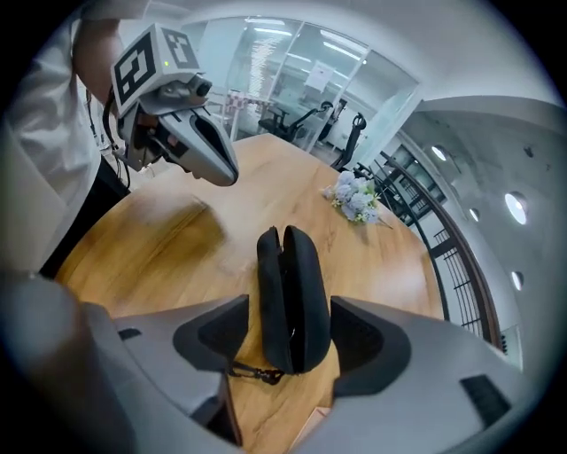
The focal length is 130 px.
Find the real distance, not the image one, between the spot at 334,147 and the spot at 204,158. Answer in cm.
433.6 centimeters.
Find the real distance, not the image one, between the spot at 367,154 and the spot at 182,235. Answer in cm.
264.4 centimeters.
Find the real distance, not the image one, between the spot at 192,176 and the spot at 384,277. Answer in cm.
46.4 centimeters.
